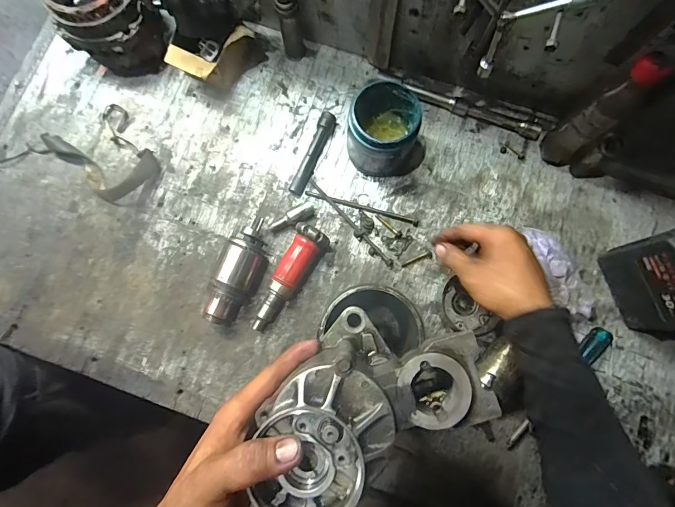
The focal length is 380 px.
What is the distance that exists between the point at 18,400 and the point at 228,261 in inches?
13.78

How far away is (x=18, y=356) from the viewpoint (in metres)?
0.556

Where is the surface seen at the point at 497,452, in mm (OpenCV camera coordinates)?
(208, 259, 495)

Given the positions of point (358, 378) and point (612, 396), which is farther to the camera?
point (612, 396)

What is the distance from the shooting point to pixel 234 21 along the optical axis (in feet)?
1.748

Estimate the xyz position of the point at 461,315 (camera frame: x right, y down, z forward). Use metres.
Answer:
(0.169, 0.085, 0.521)

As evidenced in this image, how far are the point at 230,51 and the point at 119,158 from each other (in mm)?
231

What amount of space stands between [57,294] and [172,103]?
1.083 ft

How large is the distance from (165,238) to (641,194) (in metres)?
0.704

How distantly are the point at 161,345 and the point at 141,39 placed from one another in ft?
1.465

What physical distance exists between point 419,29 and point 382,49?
6.1 cm

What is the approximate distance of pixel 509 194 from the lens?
1.844 feet

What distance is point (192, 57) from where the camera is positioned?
521mm

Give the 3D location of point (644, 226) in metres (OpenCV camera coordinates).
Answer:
(0.448, -0.039, 0.555)

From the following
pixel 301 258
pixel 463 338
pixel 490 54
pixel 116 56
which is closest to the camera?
pixel 463 338

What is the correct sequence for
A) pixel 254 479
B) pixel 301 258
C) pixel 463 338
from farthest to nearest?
pixel 301 258, pixel 463 338, pixel 254 479

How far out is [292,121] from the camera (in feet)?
1.914

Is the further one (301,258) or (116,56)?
(116,56)

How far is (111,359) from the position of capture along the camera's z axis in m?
0.523

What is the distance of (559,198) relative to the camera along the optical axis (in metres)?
0.563

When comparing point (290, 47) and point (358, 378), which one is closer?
point (358, 378)

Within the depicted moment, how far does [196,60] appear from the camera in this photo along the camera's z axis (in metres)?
0.522

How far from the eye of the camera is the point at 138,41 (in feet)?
1.848
